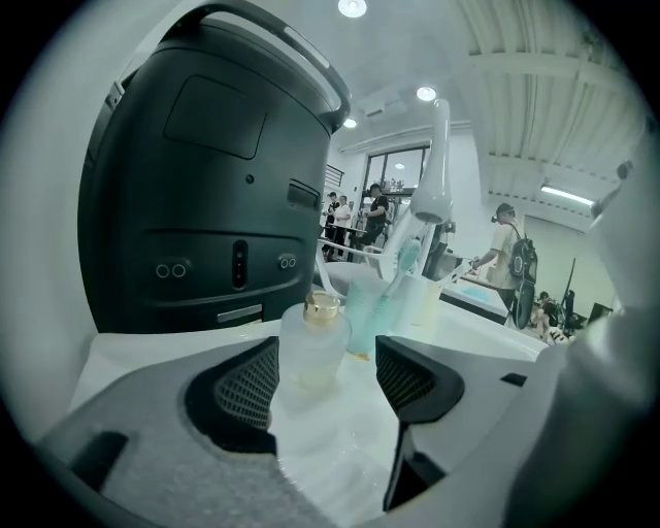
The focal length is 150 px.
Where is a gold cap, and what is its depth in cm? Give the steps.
Position in the image: (322, 306)
Opposite edges: (303, 307), (338, 307)
Span in the image = 338 − 303 = 35 px
Physical span ≈ 2.9 cm
Depth = focal length × physical span ÷ span in the image = 150 × 2.9 ÷ 35 = 12.4 cm
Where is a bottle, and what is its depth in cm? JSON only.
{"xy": [315, 334], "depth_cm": 11.9}
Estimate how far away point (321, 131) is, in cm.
33.7
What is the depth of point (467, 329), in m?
0.287
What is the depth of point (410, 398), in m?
0.053
